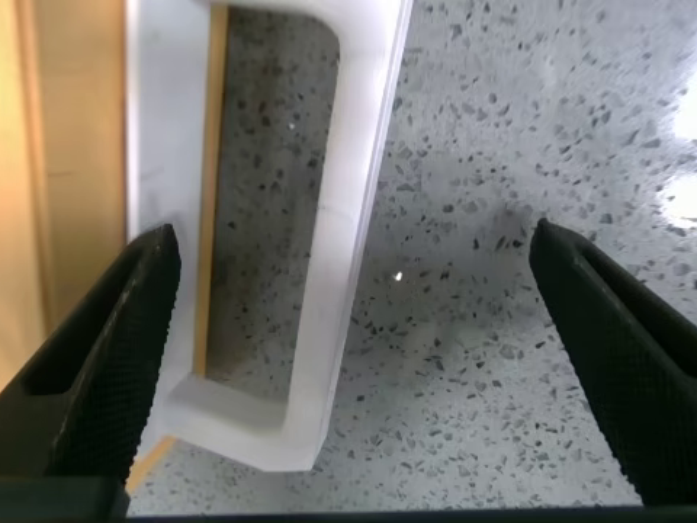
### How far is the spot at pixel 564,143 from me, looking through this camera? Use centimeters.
Close to 13.3 cm.

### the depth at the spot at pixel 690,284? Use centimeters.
13.7 cm.

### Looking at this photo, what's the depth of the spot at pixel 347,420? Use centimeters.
The spot at pixel 347,420 sits about 18.6 cm away.

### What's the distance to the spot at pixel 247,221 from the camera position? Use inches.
I'd say 6.6 in.

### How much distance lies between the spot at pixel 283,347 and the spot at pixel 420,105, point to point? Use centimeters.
That's roughly 10.1 cm.

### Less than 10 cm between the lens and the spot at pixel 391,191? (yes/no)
no

